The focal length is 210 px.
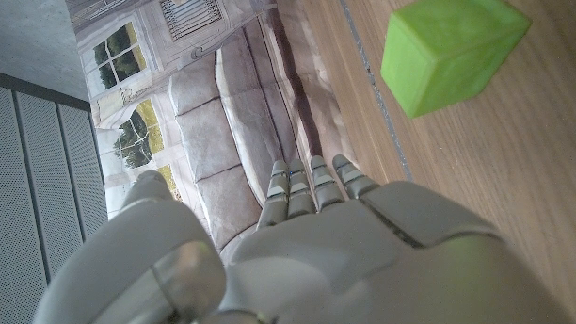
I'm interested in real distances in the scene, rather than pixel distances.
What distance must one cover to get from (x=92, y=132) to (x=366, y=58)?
1.840 metres

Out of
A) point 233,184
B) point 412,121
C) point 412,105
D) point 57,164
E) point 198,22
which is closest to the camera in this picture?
point 412,105

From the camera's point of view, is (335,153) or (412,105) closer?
(412,105)

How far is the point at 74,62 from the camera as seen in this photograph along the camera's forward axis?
1164mm

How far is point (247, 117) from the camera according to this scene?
23.38 inches

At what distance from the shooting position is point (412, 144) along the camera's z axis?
297mm

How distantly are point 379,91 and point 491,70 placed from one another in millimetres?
194

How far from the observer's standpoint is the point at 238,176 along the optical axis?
1.922 ft

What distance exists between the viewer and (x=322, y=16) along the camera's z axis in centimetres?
50.3

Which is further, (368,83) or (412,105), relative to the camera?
(368,83)

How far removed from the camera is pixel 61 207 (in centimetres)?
112.4

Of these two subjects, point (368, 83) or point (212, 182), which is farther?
point (212, 182)

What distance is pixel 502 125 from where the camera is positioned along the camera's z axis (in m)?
0.164

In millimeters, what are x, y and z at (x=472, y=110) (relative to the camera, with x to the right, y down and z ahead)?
(155, -40, 186)

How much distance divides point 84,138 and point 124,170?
1050 mm

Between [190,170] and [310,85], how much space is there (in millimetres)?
419

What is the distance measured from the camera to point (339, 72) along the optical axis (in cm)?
50.9

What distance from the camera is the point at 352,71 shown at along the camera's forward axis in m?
0.430

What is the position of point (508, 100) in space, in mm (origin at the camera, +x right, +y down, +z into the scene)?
(153, -39, 154)

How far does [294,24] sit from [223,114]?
0.334 m

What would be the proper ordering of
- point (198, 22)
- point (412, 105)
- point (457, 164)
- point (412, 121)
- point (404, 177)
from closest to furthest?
point (412, 105), point (457, 164), point (412, 121), point (404, 177), point (198, 22)

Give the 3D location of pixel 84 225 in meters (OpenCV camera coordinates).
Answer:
(-1.230, 0.352, 1.196)

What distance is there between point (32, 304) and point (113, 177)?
2.885 ft
